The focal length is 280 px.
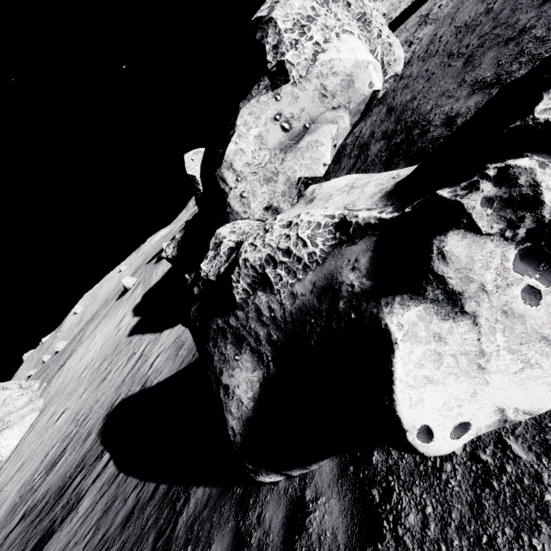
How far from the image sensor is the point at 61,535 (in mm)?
10594

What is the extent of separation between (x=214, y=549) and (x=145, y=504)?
14.4 feet

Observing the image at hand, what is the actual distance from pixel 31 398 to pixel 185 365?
39116mm

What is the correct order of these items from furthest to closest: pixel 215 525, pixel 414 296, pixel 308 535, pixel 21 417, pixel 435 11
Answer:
pixel 21 417, pixel 435 11, pixel 215 525, pixel 308 535, pixel 414 296

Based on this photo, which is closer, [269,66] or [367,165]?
[367,165]

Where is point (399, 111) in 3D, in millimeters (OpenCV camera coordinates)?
(5225, -6888, 11570)

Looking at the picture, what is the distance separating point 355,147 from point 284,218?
12.1 m

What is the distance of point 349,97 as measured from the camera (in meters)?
13.1

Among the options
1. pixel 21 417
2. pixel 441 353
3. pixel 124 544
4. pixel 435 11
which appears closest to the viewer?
pixel 441 353

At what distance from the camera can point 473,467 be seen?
2324 millimetres

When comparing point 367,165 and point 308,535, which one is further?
point 367,165

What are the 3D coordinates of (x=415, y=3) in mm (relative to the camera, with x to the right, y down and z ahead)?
(13401, -26102, 26391)

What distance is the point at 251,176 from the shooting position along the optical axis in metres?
14.1

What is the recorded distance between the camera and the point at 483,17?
10.7 meters

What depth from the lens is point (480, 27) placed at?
33.4 feet

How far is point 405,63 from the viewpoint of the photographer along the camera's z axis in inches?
642

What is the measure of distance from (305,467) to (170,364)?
50.0 feet

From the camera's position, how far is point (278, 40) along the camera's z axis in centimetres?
1266

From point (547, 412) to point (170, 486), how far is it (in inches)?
303

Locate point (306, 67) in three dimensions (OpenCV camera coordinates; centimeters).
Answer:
(145, -958, 1270)

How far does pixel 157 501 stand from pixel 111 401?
17.0 metres

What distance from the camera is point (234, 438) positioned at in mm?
3830
